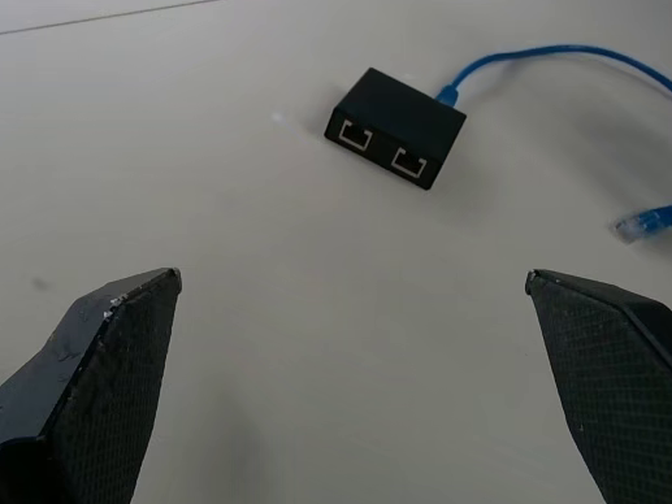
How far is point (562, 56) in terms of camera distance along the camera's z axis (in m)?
0.347

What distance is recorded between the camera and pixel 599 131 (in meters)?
0.301

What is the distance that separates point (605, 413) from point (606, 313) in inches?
0.59

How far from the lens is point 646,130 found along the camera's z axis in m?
0.318

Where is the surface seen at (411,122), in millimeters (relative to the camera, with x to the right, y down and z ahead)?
(34, -59, 235)

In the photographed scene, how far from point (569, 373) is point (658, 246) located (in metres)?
0.201

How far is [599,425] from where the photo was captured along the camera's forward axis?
0.262 ft

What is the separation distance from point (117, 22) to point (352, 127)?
5.20 inches

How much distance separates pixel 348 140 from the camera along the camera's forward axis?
0.769 feet

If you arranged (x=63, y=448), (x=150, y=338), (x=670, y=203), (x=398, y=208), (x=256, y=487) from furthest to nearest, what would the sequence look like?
(x=670, y=203) → (x=398, y=208) → (x=256, y=487) → (x=150, y=338) → (x=63, y=448)

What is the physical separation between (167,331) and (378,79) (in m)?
0.191

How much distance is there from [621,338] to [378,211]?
0.147 metres

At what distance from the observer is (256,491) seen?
0.341 ft

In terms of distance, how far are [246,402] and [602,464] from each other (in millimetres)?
75

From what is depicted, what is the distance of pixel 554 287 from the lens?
0.094 m

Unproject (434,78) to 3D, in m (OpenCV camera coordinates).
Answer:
(0.055, -0.097, 0.289)

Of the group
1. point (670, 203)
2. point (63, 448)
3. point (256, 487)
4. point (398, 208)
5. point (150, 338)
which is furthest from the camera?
point (670, 203)

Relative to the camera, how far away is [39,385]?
0.059 meters

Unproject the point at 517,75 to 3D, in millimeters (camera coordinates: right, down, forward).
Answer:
(110, -107, 314)

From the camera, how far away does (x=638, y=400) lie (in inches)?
2.78

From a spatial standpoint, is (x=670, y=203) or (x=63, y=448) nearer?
(x=63, y=448)

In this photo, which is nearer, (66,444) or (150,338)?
(66,444)
